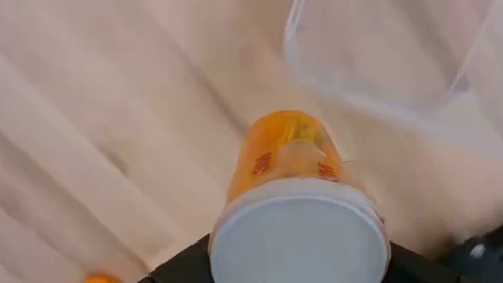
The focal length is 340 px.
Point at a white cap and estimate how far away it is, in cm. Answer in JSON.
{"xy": [300, 252], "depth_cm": 8.9}
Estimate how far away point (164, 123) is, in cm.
24.3
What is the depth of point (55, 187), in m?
0.26
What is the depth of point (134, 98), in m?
0.24
